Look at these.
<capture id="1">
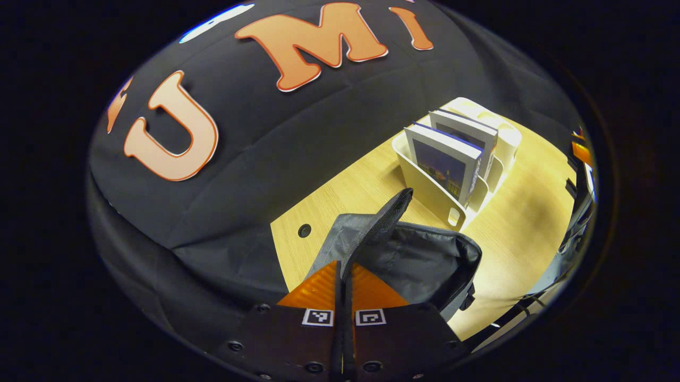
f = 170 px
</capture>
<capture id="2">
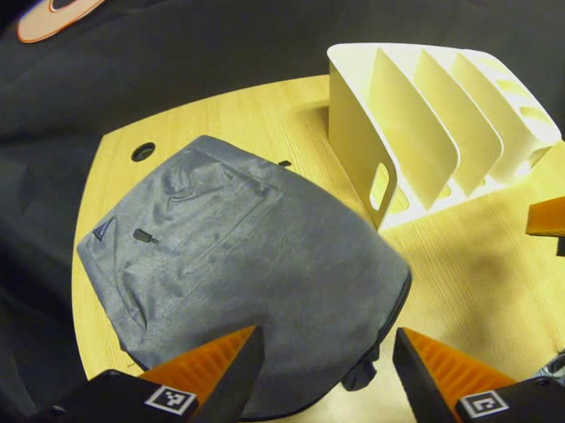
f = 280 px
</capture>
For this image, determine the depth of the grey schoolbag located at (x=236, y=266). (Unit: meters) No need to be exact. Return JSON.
{"estimate_m": 0.31}
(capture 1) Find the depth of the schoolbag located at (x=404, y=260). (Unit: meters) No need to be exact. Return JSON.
{"estimate_m": 0.35}
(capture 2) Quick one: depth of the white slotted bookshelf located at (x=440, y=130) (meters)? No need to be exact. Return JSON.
{"estimate_m": 0.26}
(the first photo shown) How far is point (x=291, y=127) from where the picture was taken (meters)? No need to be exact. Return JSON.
{"estimate_m": 0.44}
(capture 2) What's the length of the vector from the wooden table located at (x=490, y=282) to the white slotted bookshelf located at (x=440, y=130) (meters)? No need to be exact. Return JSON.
{"estimate_m": 0.24}
